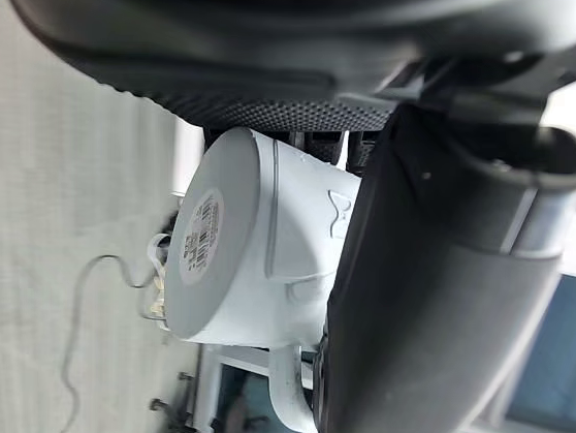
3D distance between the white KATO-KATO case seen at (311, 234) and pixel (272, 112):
Not found.
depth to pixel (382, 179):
2.1 in.
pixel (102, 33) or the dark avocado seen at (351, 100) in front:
Dark avocado not visible.
